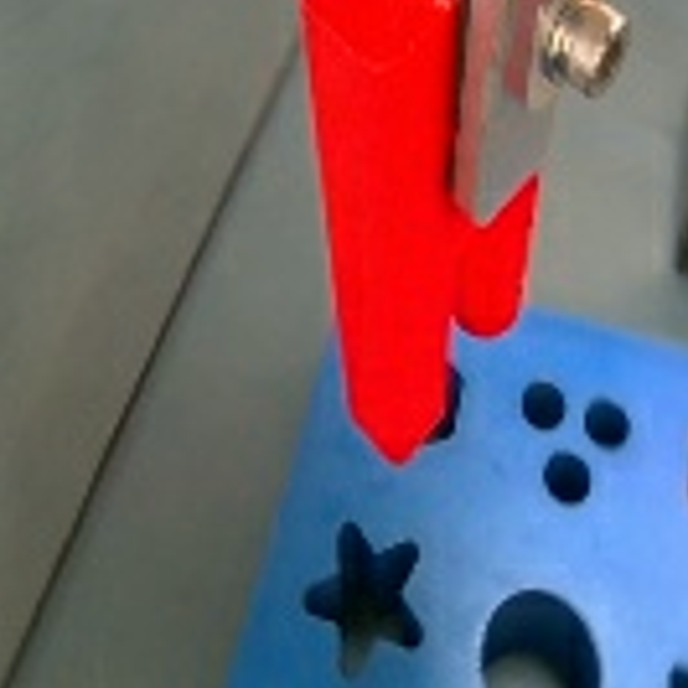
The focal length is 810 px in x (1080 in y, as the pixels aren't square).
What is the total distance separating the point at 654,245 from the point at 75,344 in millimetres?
301

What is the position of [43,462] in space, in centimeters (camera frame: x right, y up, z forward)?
(-13.2, -3.9, 36.9)

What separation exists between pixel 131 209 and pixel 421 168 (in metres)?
0.309

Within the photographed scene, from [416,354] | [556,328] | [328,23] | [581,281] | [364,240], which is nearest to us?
[328,23]

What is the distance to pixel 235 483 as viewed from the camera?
387mm

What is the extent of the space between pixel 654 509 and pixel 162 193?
26.9 centimetres

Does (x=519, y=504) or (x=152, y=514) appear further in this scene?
(x=152, y=514)

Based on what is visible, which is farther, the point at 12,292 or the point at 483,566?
the point at 12,292

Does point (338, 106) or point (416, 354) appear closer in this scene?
point (338, 106)

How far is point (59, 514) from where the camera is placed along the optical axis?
370 millimetres

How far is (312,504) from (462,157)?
0.208 metres

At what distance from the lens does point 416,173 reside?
5.26 inches

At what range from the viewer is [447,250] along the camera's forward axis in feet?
0.508

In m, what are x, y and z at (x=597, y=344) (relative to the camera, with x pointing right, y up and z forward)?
(0.111, 0.000, 0.348)

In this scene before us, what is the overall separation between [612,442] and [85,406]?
0.786ft

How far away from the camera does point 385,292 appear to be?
0.151 metres

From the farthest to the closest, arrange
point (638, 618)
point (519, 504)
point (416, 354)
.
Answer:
point (519, 504), point (638, 618), point (416, 354)

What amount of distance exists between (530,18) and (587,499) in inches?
9.08

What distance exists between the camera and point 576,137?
1.550 ft

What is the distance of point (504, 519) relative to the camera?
31.6cm

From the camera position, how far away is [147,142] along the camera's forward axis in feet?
1.408

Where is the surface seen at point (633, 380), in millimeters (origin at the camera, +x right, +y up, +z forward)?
(123, -11, 339)

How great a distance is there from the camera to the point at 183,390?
16.17 inches
